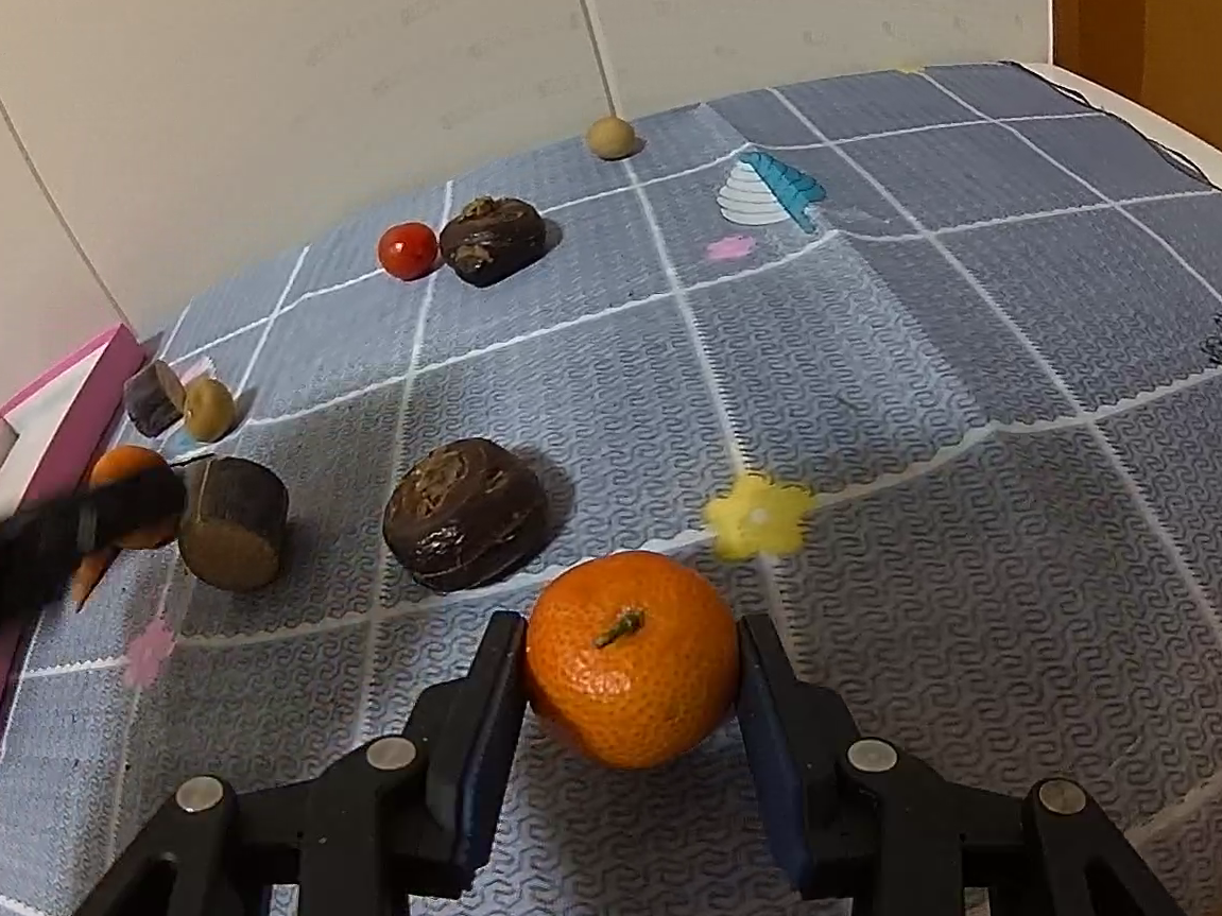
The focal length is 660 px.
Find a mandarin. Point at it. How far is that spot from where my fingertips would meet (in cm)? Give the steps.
Where the fingertips would meet: at (633, 637), depth ≈ 12.9 cm
Mandarin: at (631, 658), depth ≈ 9.8 cm
Forward = object depth - fingertip depth = 9.8 - 12.9 = -3.1 cm
Right of the fingertips ≈ -0.1 cm
Down from the fingertips ≈ -0.5 cm
Distance = √(forward² + right² + down²) = √((-3.1)² + (-0.1)² + (-0.5)²) = 3.1 cm
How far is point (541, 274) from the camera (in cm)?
26.2
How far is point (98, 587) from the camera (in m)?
0.20
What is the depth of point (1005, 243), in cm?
20.9
